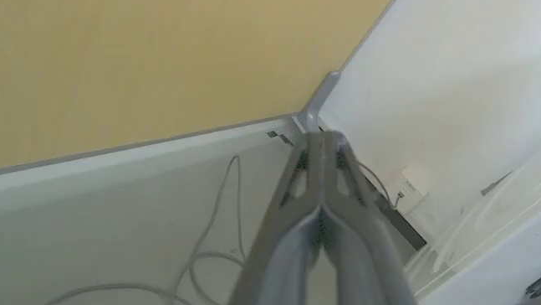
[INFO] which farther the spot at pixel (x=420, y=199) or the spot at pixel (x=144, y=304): spot at pixel (x=420, y=199)
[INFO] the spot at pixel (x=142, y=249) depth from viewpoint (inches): 31
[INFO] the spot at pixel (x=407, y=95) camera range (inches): 41
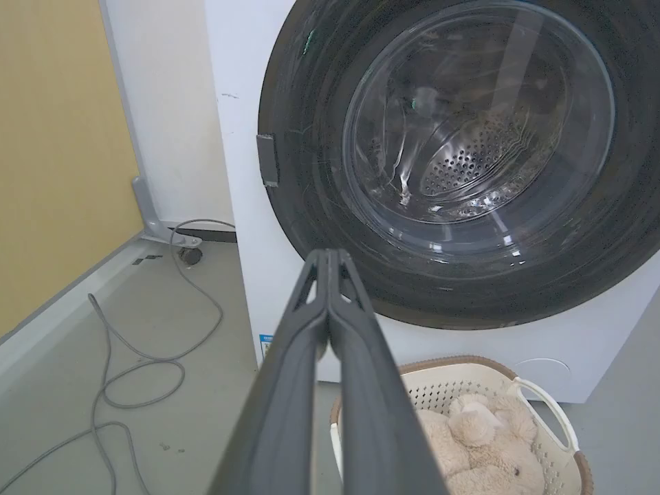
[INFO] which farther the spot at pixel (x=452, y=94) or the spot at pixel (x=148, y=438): spot at pixel (x=148, y=438)
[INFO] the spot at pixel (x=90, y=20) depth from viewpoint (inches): 30
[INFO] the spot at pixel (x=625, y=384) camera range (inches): 25
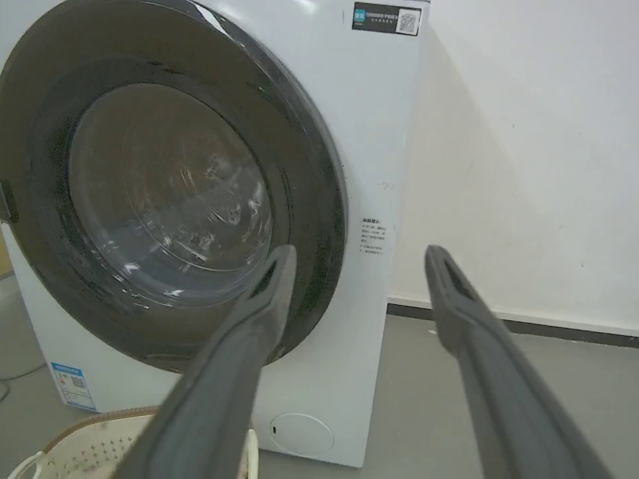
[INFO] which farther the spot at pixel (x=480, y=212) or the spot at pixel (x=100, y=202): spot at pixel (x=480, y=212)
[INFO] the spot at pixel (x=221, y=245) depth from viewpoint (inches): 20
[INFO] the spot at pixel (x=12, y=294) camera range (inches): 43
